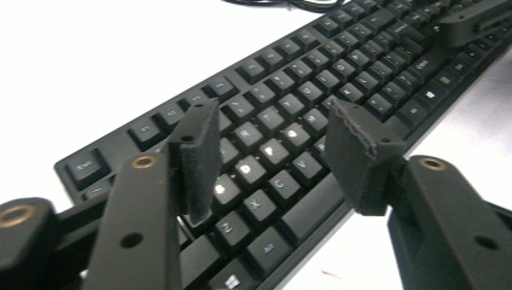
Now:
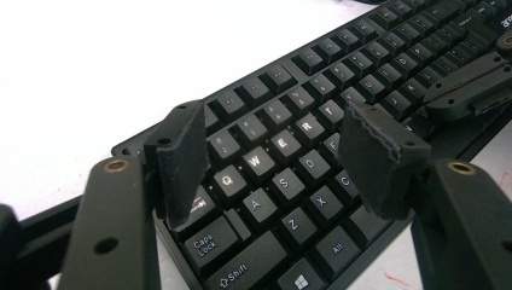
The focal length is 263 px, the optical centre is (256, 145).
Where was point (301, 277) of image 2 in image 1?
[232, 277]
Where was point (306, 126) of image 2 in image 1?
[244, 133]
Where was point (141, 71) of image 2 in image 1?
[91, 87]
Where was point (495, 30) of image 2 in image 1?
[429, 35]
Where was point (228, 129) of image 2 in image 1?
[170, 140]
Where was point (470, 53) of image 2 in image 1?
[404, 58]
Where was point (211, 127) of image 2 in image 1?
[153, 139]
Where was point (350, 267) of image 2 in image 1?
[282, 265]
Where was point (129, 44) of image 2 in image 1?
[80, 60]
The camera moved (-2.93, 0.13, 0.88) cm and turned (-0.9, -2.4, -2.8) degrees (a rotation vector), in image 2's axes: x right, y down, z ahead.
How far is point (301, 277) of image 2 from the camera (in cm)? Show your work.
Match in image 1: (232, 277)
Lens distortion: small
Corrected for the turn = (232, 277) rotated by (0.9, 2.4, 2.8) degrees = (237, 270)
Parallax in x = 237 - 301 = -64 px
Pixels from centre = 237 - 256 = -19 px
Depth = (focal length × move right - pixels from centre × move ahead) / parallax = (263 × (-2.93) - (-19) × 0.88) / (-64) = (-770.59 - (-16.72)) / (-64) = -753.87 / (-64) = 11.8 cm
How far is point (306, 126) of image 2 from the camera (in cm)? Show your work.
Match in image 1: (244, 133)
Lens distortion: small
Corrected for the turn = (244, 133) rotated by (0.9, 2.4, 2.8) degrees = (256, 129)
Parallax in x = 256 - 306 = -50 px
Pixels from centre = 256 - 256 = 0 px
Depth = (focal length × move right - pixels from centre × move ahead) / parallax = (263 × (-2.93) - 0 × 0.88) / (-50) = (-770.59 - 0) / (-50) = -770.59 / (-50) = 15.4 cm
